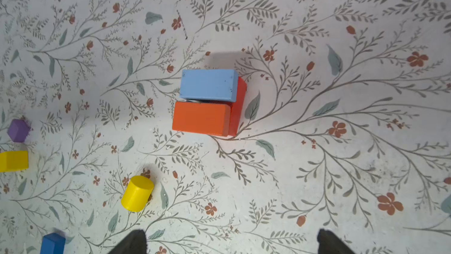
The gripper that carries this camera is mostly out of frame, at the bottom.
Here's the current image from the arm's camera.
### How far does the TCP still need to travel forward to reach the level of the blue cube at x=52, y=241? A rough figure will do.
approx. 141 mm

### How long is a straight line from the fingertips to the yellow cylinder? A rough figure will do.
approx. 192 mm

### By how much, and which way, is the blue cube at x=52, y=241 off to the side of the gripper? A rough figure will do.
270 mm to the left

